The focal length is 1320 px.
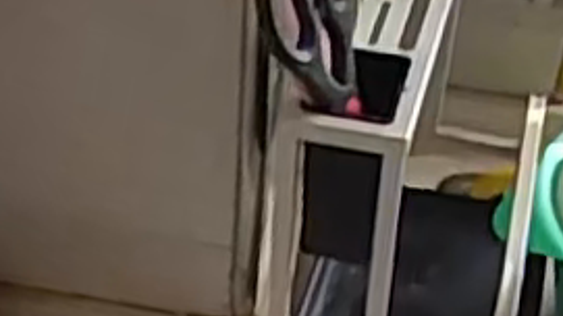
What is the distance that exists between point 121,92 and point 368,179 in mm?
255

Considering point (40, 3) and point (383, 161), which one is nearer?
point (383, 161)

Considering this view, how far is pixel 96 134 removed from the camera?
0.89m

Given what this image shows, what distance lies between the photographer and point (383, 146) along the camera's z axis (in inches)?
25.87

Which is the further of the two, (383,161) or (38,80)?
(38,80)

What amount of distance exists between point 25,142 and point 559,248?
1.168 feet

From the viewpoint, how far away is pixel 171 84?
0.88 m

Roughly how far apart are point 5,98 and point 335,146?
0.29 m

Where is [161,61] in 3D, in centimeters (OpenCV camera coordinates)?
(-7.8, -6.3, 86.4)

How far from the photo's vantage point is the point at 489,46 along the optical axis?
40.11 inches

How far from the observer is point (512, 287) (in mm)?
733

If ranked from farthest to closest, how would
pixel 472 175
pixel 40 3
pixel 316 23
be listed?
pixel 472 175 > pixel 40 3 > pixel 316 23

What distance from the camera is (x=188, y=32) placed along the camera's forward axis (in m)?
0.85

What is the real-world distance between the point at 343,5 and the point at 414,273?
0.30 meters

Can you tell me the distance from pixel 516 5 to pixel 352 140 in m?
0.36

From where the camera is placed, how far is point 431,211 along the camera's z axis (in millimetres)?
963

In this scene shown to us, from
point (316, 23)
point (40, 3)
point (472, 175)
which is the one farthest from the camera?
point (472, 175)

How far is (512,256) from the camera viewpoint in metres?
0.74

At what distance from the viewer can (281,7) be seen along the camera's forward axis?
2.014 feet

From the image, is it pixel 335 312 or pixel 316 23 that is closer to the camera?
pixel 316 23

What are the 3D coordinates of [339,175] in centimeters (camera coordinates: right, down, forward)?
(3.0, 0.9, 68.2)

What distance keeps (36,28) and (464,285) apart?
1.076ft

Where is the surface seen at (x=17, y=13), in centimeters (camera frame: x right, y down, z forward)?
(-16.3, -8.9, 82.5)
